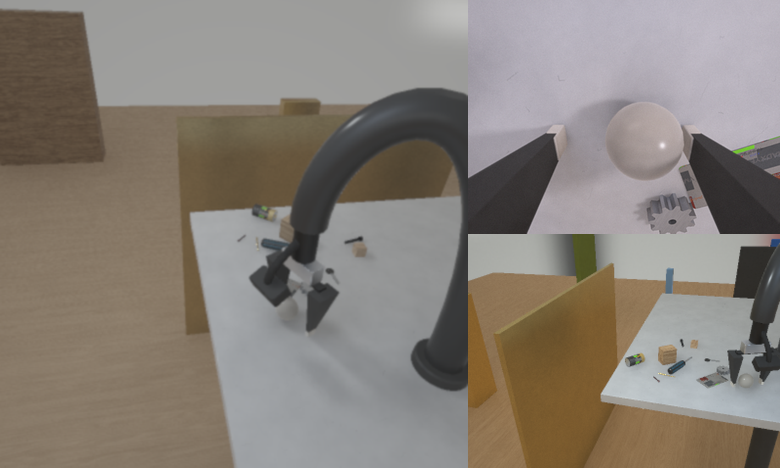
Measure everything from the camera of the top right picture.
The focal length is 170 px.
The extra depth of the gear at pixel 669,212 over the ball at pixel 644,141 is 2.5 inches.
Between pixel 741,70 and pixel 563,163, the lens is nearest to pixel 741,70.
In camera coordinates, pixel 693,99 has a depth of 4.2 inches.
